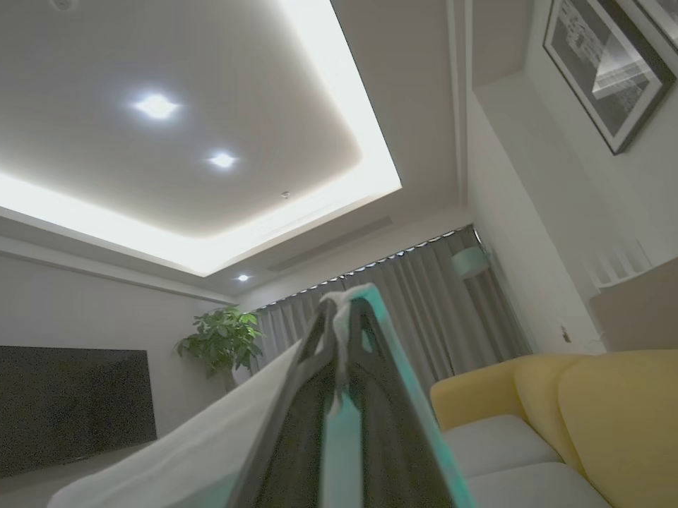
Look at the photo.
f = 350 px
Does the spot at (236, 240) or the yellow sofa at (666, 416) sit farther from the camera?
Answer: The spot at (236, 240).
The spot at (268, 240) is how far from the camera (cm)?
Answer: 348.2 cm.
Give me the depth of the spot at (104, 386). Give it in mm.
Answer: 2341 mm.
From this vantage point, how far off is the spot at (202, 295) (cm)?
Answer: 378.3 cm.
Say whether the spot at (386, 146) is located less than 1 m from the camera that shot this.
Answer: No.
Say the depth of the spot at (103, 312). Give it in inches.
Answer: 105.2 in.
